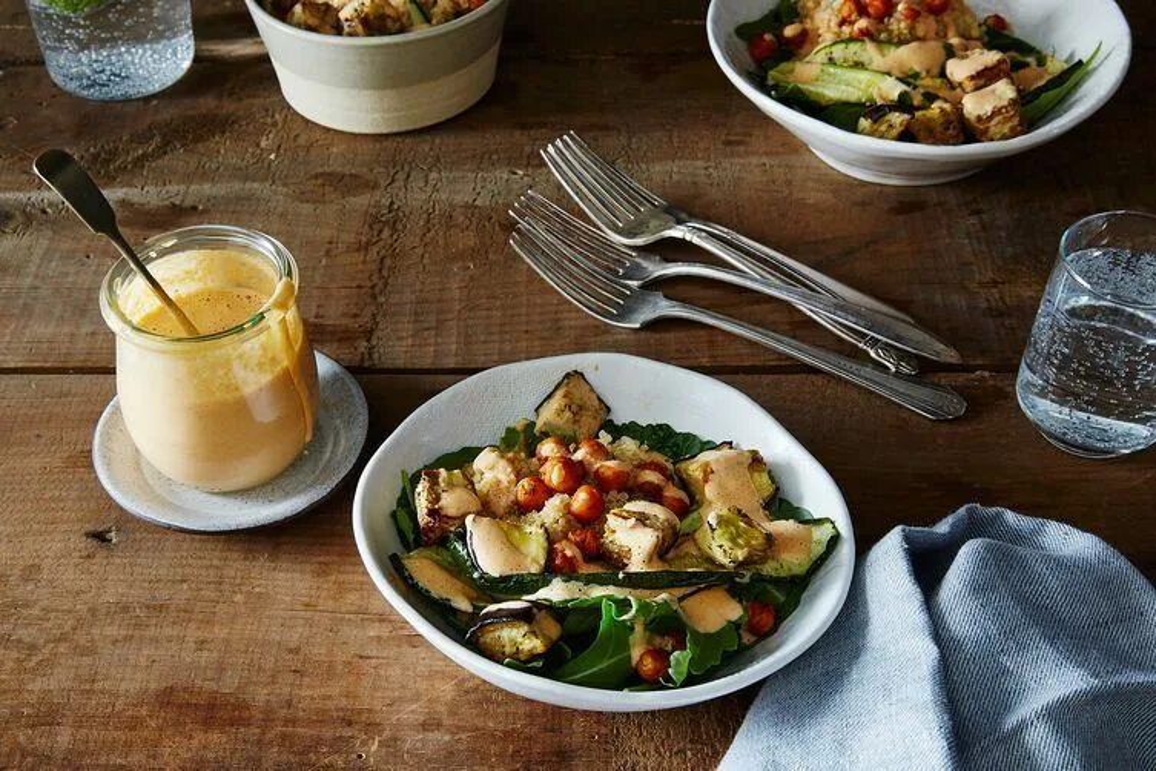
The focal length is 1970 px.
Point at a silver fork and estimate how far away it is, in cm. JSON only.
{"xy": [654, 306], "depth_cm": 92.9}
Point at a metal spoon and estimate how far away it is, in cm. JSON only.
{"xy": [99, 218], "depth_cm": 77.2}
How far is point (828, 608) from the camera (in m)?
0.740
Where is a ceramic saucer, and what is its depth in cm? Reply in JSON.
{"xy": [252, 501], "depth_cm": 82.4}
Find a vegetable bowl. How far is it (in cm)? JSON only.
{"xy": [634, 547], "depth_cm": 74.1}
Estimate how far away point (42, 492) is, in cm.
84.3
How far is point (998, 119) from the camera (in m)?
0.958
